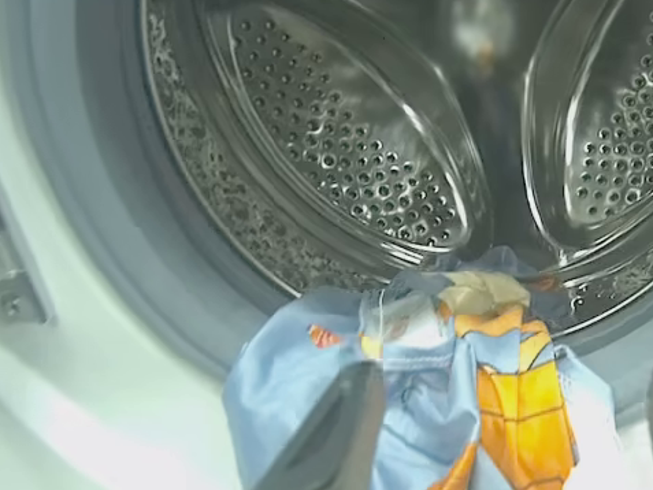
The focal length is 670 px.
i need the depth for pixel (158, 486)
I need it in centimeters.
36.3cm
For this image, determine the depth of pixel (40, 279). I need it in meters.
0.325m
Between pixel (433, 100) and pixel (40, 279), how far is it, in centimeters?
38.3cm
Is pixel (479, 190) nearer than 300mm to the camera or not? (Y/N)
N
